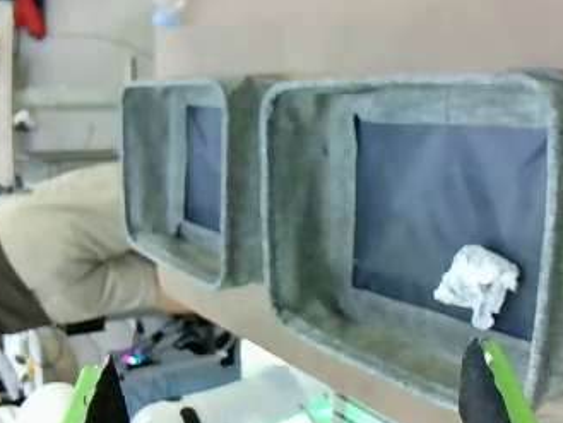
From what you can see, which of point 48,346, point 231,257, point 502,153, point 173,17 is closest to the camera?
point 502,153

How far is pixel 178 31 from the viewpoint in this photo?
0.86 meters

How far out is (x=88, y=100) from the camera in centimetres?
254.7

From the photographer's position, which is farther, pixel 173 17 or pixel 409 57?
pixel 173 17

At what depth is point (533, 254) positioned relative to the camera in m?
0.42

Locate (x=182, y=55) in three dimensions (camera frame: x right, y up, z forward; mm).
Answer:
(-138, 217, 852)

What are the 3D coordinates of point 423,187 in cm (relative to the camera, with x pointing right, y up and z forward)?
(11.6, 1.9, 50.7)

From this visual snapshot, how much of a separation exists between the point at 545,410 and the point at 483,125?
21.8cm

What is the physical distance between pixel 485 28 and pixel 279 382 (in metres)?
0.64

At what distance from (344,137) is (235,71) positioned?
9.01 inches

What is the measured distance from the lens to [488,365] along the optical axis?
12.6 centimetres

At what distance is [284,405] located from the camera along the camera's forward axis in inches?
35.16

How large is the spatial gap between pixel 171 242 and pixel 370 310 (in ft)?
1.19

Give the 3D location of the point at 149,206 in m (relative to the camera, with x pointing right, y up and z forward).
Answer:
(-0.186, 0.007, 0.872)

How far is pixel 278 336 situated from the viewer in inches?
28.17

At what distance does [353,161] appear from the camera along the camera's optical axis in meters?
0.57

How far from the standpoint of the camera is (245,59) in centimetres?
72.2

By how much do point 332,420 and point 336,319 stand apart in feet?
1.12

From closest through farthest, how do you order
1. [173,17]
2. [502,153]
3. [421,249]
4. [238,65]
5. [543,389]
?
[543,389] < [502,153] < [421,249] < [238,65] < [173,17]

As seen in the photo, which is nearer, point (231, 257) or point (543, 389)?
point (543, 389)

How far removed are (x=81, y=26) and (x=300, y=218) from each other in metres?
3.65

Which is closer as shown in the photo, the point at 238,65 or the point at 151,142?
the point at 238,65

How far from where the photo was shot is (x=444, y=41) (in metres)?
0.48
